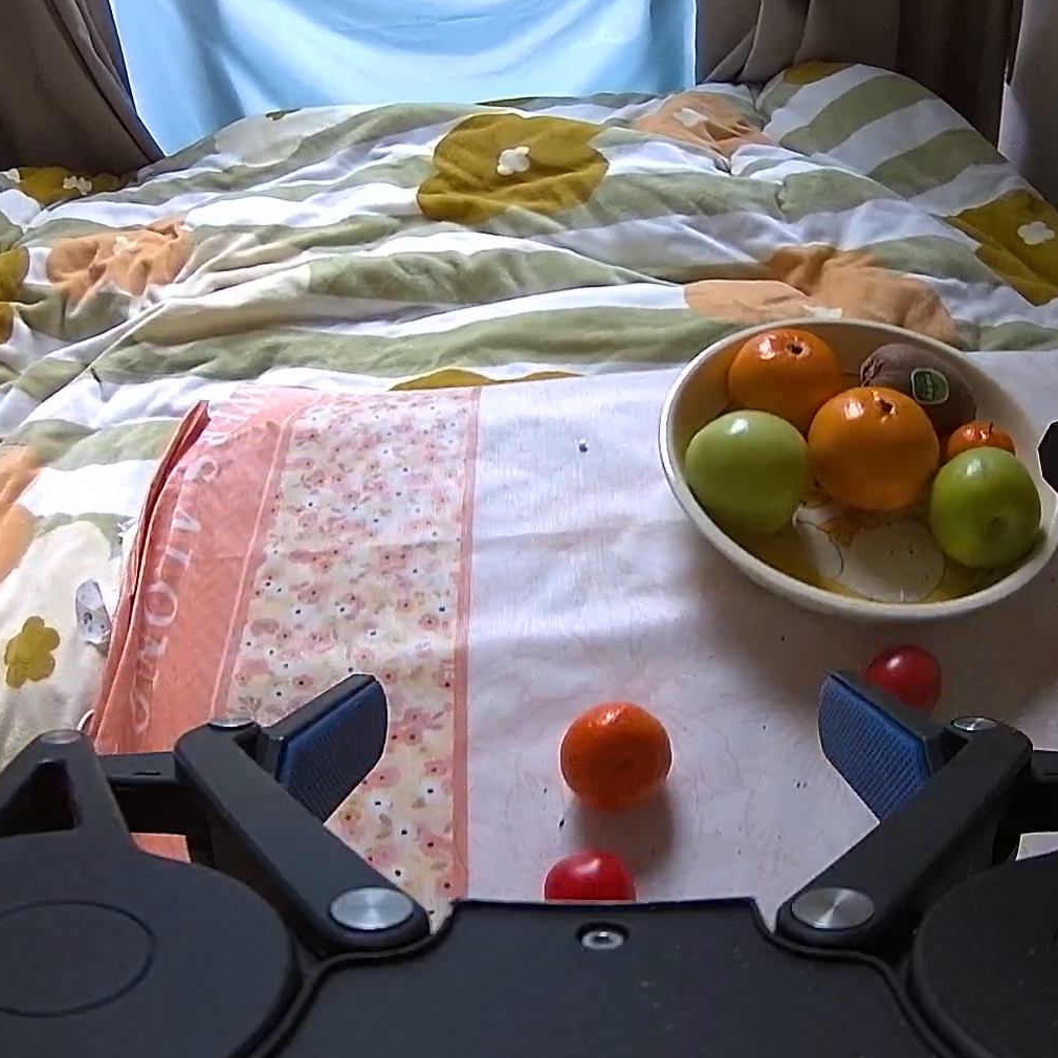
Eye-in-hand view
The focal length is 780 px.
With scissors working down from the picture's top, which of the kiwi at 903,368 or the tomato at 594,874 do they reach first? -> the kiwi
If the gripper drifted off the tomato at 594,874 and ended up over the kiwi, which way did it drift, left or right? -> right
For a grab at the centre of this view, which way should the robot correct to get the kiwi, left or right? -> right
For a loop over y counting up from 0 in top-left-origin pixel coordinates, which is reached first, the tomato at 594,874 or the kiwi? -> the kiwi
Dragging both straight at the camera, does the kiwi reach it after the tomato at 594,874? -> yes
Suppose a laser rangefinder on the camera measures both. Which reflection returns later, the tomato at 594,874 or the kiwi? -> the kiwi
